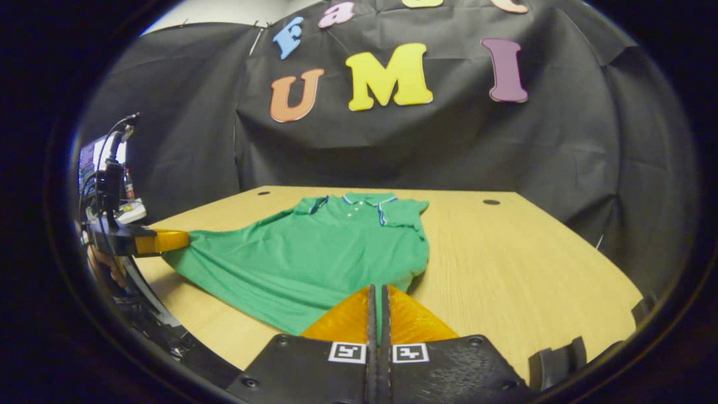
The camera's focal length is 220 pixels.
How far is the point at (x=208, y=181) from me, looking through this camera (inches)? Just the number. 34.8
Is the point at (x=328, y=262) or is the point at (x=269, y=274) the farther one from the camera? point at (x=328, y=262)
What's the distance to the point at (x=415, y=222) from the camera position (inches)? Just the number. 17.9
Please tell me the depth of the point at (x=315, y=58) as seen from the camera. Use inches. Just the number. 30.7
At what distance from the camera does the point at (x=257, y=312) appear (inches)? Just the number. 8.2
